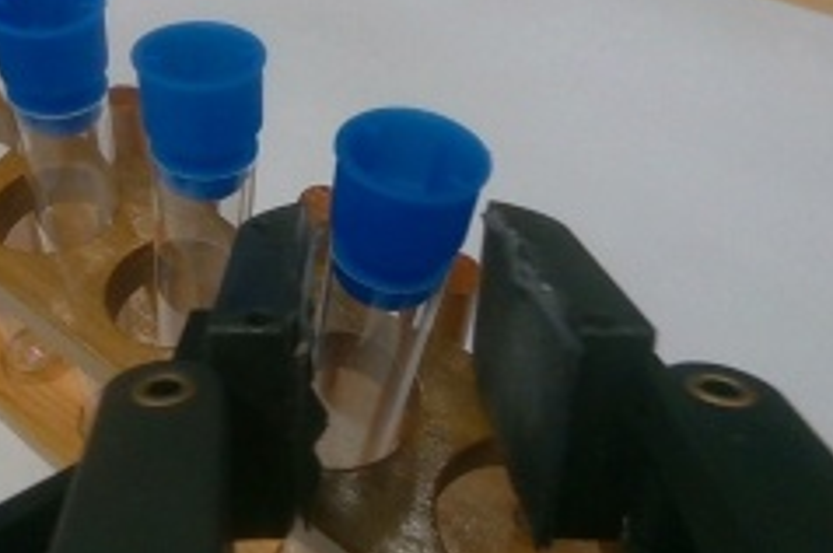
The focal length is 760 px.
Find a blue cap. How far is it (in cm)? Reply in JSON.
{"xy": [397, 194], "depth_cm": 6.6}
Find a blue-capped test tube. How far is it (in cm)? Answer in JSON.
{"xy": [201, 57], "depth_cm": 9.6}
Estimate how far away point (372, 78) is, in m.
0.302
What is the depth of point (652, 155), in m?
0.270
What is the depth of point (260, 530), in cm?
8.2
